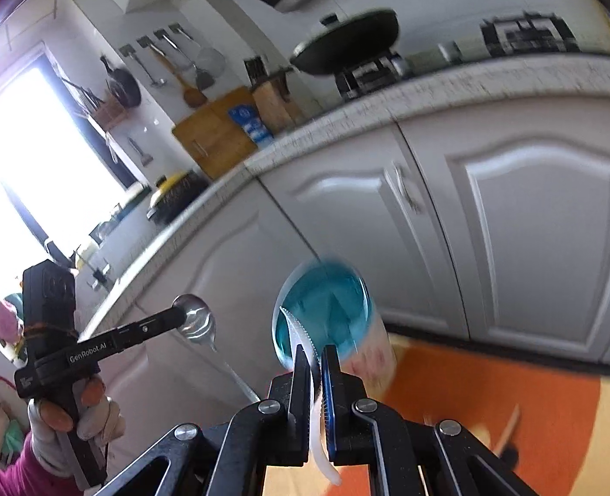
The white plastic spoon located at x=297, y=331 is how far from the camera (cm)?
The white plastic spoon located at x=297, y=331 sits about 13.2 centimetres away.
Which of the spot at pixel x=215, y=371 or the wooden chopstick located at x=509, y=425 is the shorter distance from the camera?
The wooden chopstick located at x=509, y=425 is nearer the lens.
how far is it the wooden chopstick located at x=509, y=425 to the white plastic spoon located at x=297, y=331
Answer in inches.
Approximately 9.6 inches.
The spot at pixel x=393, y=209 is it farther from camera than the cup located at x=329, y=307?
Yep.
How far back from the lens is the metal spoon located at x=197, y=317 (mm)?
Close to 222 millimetres.
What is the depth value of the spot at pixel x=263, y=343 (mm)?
Depth: 757 millimetres.
